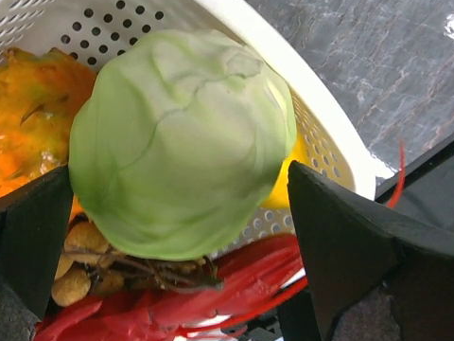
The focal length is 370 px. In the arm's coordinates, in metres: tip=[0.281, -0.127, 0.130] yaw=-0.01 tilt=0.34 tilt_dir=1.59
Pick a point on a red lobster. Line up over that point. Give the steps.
Red lobster: pixel (142, 320)
Spot straight below the gripper: (179, 172)
Error right in the picture ≈ -0.021 m
Error up in the picture ≈ -0.090 m
Picture right, in the arm's axes = (cos(yaw), sin(yaw)) = (cos(-0.01), sin(-0.01)) = (1.000, -0.010)
Picture up, in the arm's axes = (-sin(yaw), cos(yaw)) = (0.010, 1.000)
Move = error right × picture right + error up × picture up = -0.021 × (1.000, -0.010) + (-0.090) × (0.010, 1.000) = (-0.022, -0.090) m
New position = tip + move = (0.281, -0.127) + (-0.022, -0.090) = (0.259, -0.217) m
Distance to move = √((-0.022)² + (-0.090)²) = 0.093 m
Already lined up (within 0.02 m)? 0.093 ≥ 0.02, so no
